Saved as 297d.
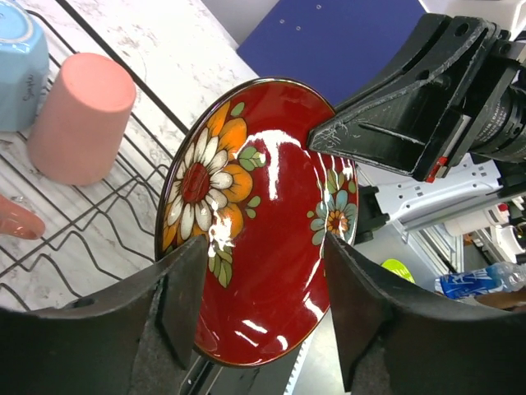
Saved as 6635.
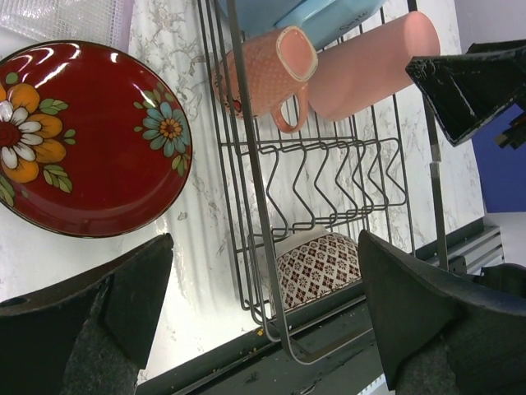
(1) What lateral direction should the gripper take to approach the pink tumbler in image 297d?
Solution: left
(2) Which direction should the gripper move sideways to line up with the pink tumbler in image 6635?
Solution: right
